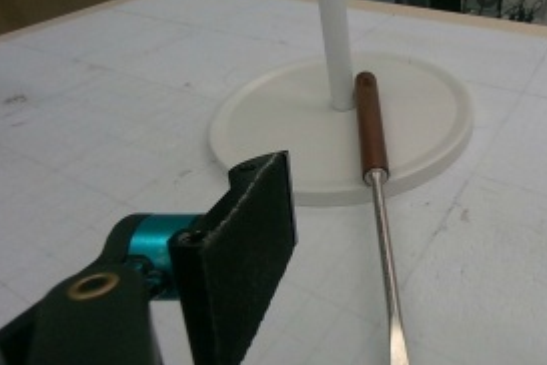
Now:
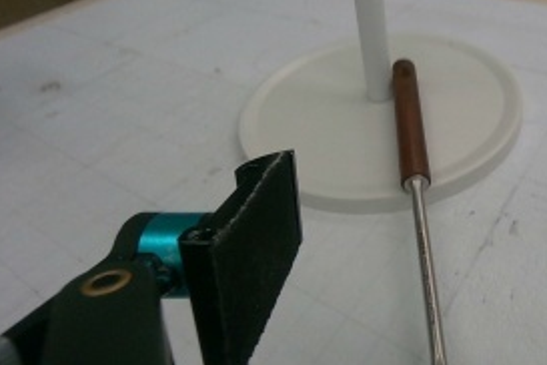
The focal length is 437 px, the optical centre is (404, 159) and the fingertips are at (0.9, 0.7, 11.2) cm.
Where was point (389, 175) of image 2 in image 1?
[351, 171]
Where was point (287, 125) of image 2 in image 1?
[256, 131]
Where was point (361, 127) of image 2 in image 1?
[326, 131]
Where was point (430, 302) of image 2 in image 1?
[388, 278]
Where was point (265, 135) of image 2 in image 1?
[235, 140]
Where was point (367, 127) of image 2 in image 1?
[332, 131]
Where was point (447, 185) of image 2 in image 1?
[404, 180]
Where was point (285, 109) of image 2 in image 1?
[254, 117]
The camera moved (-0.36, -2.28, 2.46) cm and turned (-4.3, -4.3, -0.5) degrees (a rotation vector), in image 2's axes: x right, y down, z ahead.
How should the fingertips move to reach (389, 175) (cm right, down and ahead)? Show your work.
Match in image 1: (351, 171)
Lens distortion: small
Without the rotation = (351, 171) rotated by (4.3, 4.3, 0.5) degrees = (384, 138)
Disparity in y = 138 - 175 = -37 px
Pixels from centre = 138 - 159 = -21 px
Depth = (focal length * move down - pixels from centre * move ahead) / disparity = (437 * (-2.28) - (-21) * 2.46) / (-37) = (-996.36 - (-51.66)) / (-37) = -944.7 / (-37) = 25.5 cm
Right of the camera = (x - centre x) * depth / focal length = (389 - 404) * 25.5 / 437 = -0.9 cm
Down from the camera = (y - centre y) * depth / focal length = (175 - 159) * 25.5 / 437 = 0.9 cm
Offset = (right, down, depth) - fingertips = (-0.9, 0.9, 25.5) - (0.9, 0.7, 11.2) = (-1.8, 0.2, 14.3) cm
Between the fingers? no
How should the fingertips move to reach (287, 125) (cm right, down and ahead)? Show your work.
Match in image 1: (256, 131)
Lens distortion: small
Without the rotation = (256, 131) rotated by (4.3, 4.3, 0.5) degrees = (291, 98)
Disparity in y = 98 - 125 = -27 px
Pixels from centre = 98 - 159 = -61 px
Depth = (focal length * move down - pixels from centre * move ahead) / disparity = (437 * (-2.28) - (-61) * 2.46) / (-27) = (-996.36 - (-150.06)) / (-27) = -846.3 / (-27) = 31.3 cm
Right of the camera = (x - centre x) * depth / focal length = (287 - 404) * 31.3 / 437 = -8.4 cm
Down from the camera = (y - centre y) * depth / focal length = (125 - 159) * 31.3 / 437 = -2.4 cm
Offset = (right, down, depth) - fingertips = (-8.4, -2.4, 31.3) - (0.9, 0.7, 11.2) = (-9.3, -3.1, 20.1) cm
Between the fingers? no
